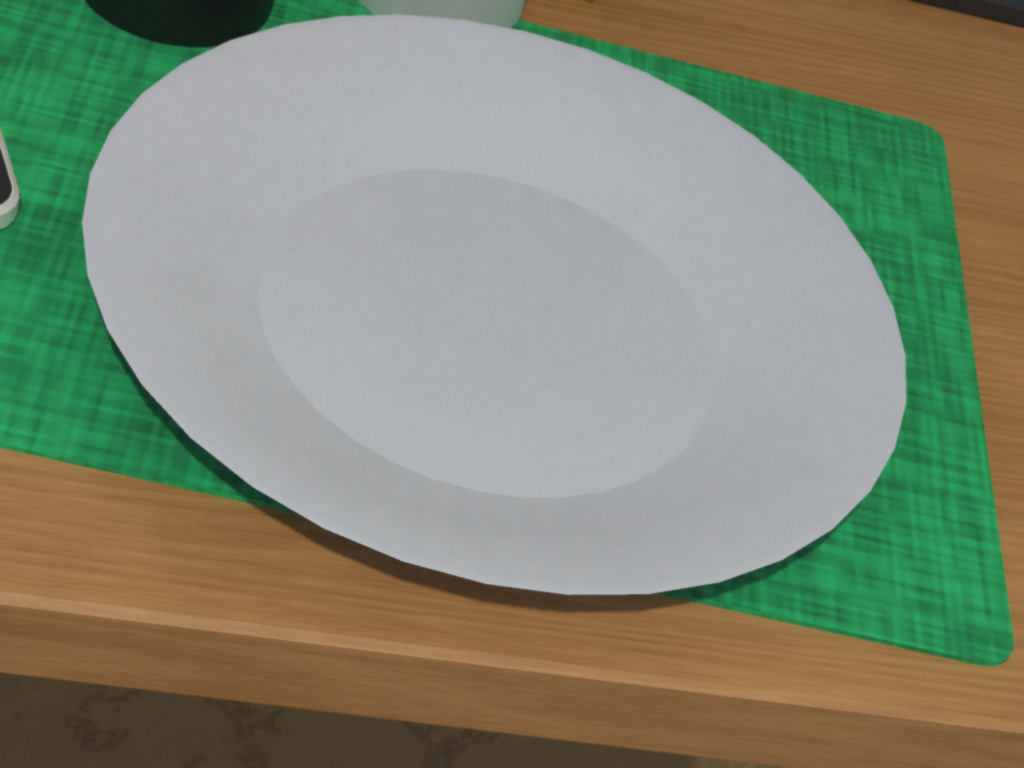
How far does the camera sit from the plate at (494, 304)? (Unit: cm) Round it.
About 56cm.

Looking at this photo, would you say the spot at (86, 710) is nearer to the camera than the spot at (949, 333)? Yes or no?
No

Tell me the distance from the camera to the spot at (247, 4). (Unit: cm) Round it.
Depth: 62cm.

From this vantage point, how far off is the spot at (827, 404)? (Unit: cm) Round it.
Depth: 55cm.

